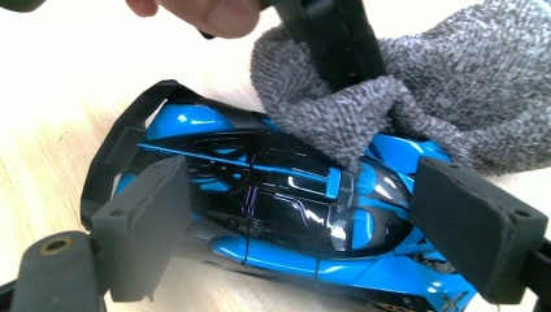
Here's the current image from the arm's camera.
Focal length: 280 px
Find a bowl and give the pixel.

not found

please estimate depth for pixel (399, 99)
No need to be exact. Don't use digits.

eleven centimetres

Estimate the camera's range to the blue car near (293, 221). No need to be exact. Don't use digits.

nine centimetres

